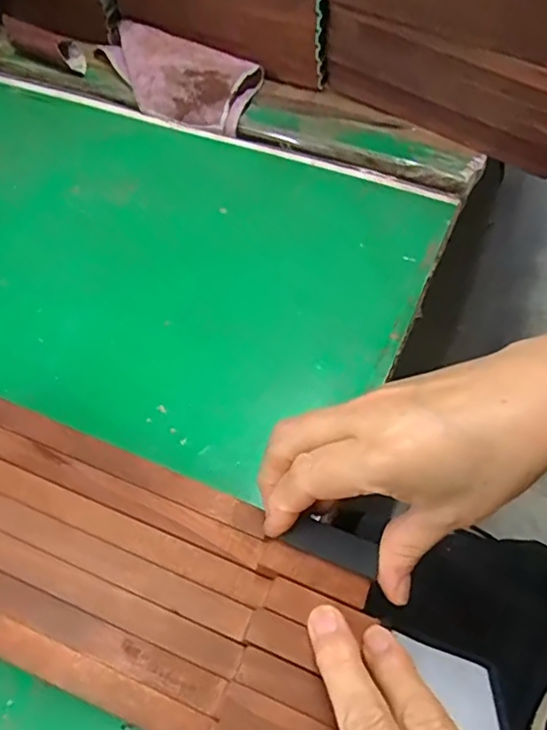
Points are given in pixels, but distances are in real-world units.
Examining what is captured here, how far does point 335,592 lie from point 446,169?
16.27 inches

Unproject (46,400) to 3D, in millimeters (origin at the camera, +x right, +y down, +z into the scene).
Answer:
(-152, 24, 381)

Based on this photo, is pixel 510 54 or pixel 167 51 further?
pixel 167 51

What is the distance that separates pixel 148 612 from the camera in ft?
0.85

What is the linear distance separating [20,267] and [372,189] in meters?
0.32

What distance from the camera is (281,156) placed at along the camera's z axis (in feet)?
1.81

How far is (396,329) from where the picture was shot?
1.408 feet

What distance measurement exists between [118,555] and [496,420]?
0.602 feet

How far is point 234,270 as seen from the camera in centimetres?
46.9

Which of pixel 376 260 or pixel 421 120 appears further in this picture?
pixel 421 120

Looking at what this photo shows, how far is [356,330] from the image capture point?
0.43m

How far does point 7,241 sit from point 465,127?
42.7 cm

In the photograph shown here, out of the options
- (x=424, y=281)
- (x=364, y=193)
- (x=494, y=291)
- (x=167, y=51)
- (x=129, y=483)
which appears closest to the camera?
(x=129, y=483)

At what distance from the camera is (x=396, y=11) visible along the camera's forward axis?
0.50 meters

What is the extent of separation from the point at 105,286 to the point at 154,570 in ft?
0.83

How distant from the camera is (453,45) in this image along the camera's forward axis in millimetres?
495

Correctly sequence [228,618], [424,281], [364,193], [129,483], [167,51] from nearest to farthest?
[228,618] < [129,483] < [424,281] < [364,193] < [167,51]

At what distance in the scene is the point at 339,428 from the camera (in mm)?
246

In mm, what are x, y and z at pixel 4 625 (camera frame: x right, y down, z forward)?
(-119, 115, 251)

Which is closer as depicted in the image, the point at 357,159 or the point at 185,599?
the point at 185,599

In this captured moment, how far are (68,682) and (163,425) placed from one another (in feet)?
0.53

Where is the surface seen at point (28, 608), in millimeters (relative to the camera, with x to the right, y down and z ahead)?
(-110, 109, 256)

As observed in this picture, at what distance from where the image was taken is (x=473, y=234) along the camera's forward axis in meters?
1.33
